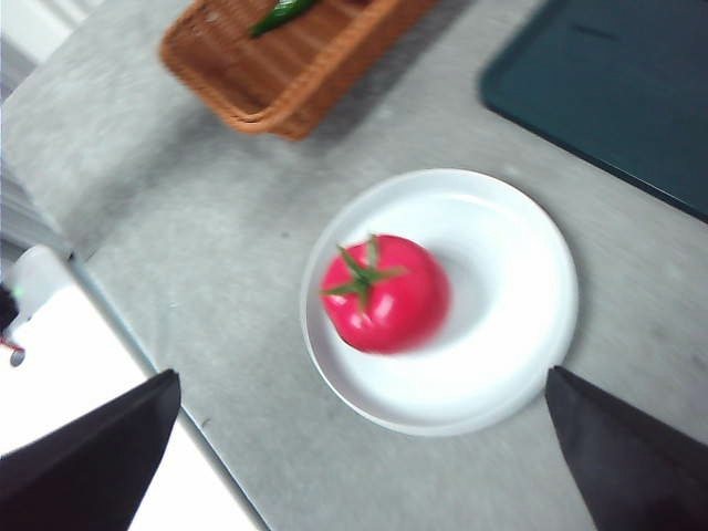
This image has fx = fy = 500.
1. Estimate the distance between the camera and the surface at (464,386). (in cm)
Its depth is about 31.9 cm.
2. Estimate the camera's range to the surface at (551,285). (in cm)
Somewhere near 32.1 cm.
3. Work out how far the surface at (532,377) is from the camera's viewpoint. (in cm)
About 30.1 cm from the camera.
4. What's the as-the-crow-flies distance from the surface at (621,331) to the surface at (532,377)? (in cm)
approx 6.1 cm
